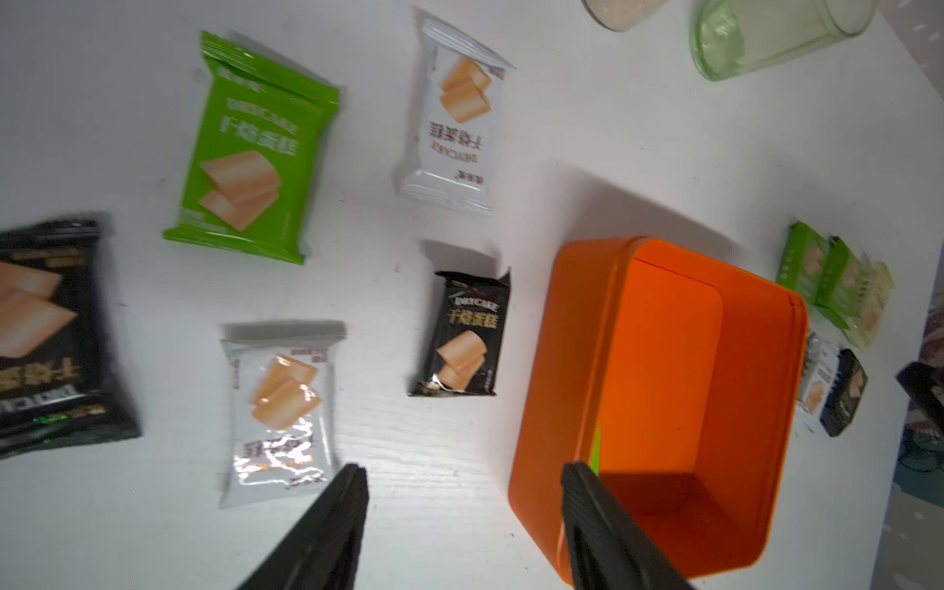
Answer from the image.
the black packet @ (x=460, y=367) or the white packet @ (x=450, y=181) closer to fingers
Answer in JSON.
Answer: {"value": "black packet"}
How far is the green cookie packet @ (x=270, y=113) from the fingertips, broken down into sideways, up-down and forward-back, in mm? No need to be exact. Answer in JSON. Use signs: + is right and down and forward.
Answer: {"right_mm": -86, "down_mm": -87, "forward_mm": 100}
